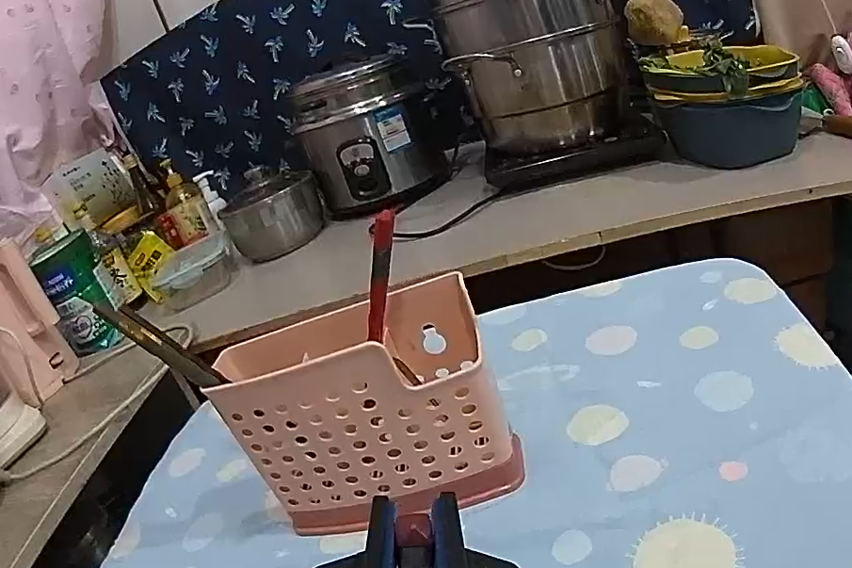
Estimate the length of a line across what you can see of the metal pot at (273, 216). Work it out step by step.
Physical span: about 17.6 cm
Opposite edges: (227, 232), (316, 187)
Span in pixels = sqrt((316 - 227)^2 + (232 - 187)^2) = 100 px
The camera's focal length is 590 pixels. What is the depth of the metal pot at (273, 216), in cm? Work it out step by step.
Depth = focal length * physical span / span in pixels = 590 * 17.6 / 100 = 103.8 cm
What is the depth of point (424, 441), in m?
0.387
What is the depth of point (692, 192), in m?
0.654
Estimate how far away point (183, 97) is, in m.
1.174
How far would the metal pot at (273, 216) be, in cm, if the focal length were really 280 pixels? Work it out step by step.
Depth = focal length * physical span / span in pixels = 280 * 17.6 / 100 = 49.3 cm
